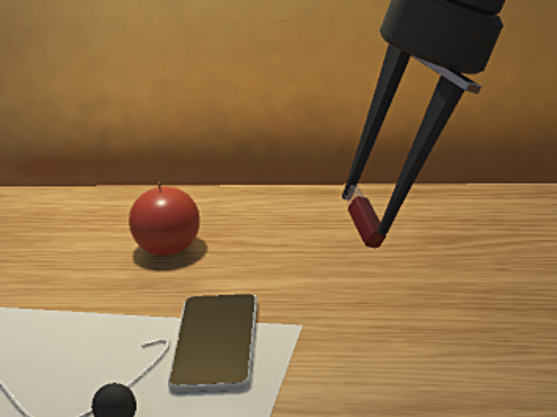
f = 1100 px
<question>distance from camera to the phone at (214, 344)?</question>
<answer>106.4 cm</answer>
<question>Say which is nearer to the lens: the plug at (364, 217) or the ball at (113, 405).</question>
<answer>The plug</answer>
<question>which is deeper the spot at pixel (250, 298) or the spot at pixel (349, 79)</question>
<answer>The spot at pixel (349, 79)</answer>
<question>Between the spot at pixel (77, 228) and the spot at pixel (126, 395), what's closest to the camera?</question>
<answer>The spot at pixel (126, 395)</answer>
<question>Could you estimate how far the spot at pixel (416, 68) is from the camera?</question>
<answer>138.8 cm</answer>
